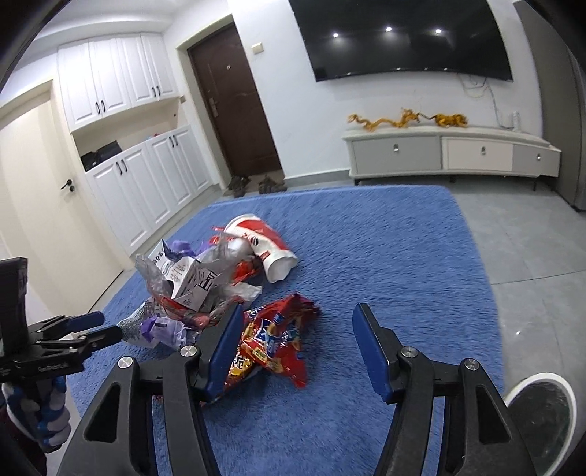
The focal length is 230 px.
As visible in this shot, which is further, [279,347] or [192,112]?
[192,112]

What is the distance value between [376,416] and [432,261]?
179 millimetres

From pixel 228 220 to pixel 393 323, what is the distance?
390mm

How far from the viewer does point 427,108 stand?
1161 mm

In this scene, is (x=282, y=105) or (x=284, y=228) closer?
(x=284, y=228)

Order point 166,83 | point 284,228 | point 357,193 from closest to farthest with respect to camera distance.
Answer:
point 284,228 < point 357,193 < point 166,83

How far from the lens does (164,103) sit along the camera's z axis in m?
1.870

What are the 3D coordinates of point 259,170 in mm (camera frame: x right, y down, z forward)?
(-460, -965, 2608)

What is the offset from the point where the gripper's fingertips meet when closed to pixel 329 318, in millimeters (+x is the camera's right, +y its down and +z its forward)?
(30, 30, 80)

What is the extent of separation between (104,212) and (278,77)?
5.731 ft

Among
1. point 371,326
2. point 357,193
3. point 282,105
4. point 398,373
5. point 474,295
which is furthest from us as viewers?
point 282,105

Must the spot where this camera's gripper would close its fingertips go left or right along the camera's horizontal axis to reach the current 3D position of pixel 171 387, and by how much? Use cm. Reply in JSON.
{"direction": "left", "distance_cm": 4.0}

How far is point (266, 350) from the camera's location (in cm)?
15.7

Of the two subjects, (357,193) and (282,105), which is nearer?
(357,193)

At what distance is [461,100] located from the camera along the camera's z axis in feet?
3.336

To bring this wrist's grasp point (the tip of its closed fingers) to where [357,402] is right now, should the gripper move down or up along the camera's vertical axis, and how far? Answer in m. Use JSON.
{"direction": "down", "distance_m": 0.078}

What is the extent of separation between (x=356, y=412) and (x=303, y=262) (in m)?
0.192

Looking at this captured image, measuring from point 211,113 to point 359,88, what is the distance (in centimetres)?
188.6

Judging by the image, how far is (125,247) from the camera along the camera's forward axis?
60.56 inches

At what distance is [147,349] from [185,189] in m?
2.377

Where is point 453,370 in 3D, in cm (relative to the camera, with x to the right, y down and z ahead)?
(5.8, 4.5, 6.1)

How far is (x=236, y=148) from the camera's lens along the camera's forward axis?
2497 mm

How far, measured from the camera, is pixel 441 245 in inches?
9.50

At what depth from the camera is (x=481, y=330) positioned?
0.463 ft

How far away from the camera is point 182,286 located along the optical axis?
0.717 feet

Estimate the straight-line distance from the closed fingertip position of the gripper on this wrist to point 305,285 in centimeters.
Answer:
12.8

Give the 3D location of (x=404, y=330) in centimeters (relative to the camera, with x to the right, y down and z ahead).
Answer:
(9.4, 7.0, 17.4)
